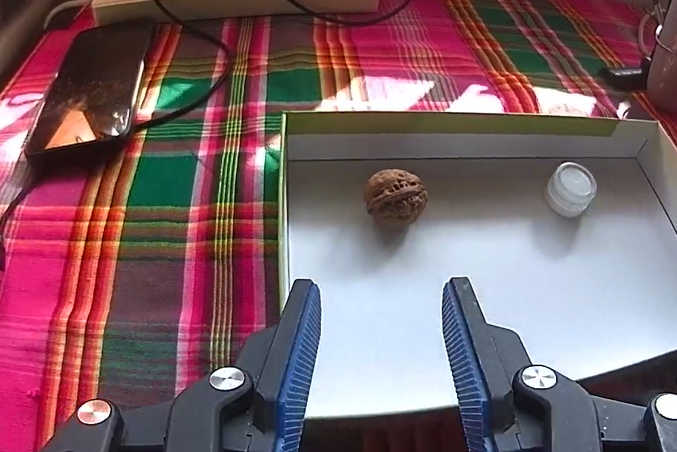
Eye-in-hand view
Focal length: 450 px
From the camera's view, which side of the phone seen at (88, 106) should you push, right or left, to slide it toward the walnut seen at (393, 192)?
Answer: left
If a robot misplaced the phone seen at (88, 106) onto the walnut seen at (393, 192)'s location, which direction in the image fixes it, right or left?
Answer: left
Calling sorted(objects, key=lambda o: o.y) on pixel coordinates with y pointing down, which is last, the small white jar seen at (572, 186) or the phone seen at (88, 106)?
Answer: the small white jar
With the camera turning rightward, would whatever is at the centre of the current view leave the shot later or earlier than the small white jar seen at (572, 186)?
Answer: earlier
